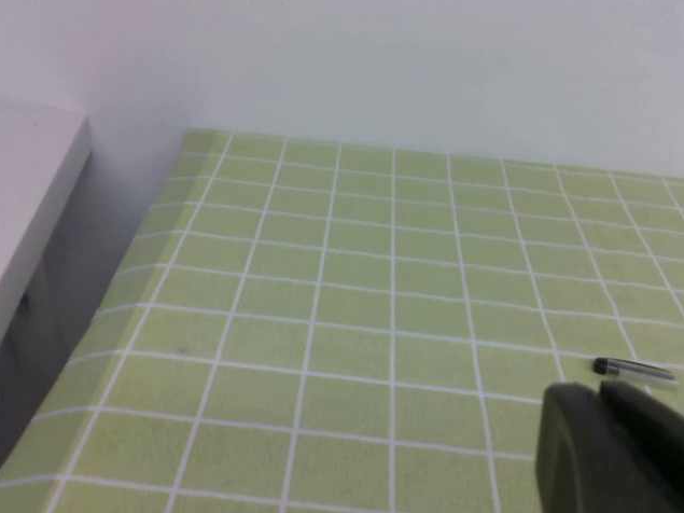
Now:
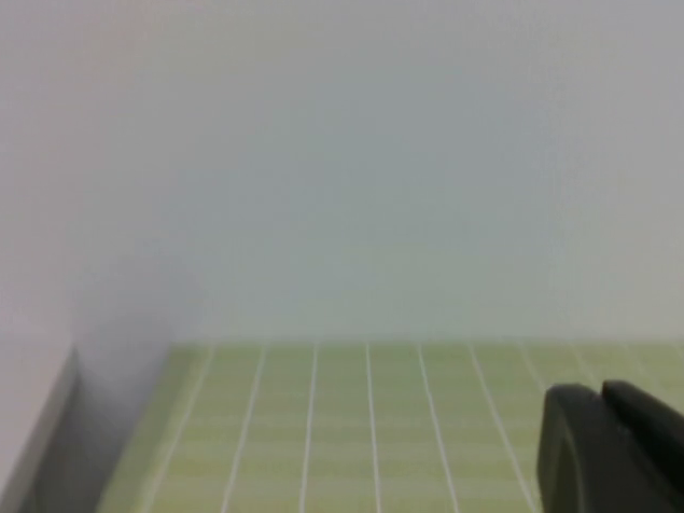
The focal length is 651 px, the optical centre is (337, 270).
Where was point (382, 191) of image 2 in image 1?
out of view
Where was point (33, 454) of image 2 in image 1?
[44, 218]
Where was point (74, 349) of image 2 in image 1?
[86, 122]
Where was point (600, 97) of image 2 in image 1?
out of view
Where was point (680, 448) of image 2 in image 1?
on the gripper
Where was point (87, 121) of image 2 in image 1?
out of view
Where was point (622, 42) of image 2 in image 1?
out of view
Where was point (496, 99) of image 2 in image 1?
out of view
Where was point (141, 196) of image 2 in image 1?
out of view
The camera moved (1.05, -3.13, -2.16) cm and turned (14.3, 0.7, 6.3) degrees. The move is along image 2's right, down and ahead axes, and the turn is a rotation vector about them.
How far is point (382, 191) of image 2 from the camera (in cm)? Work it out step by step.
Match in image 1: out of view, so can't triangulate
Estimated depth ~ 53.4 cm
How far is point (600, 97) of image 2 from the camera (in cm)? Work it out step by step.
Match in image 1: out of view, so can't triangulate
Estimated depth ~ 50.4 cm
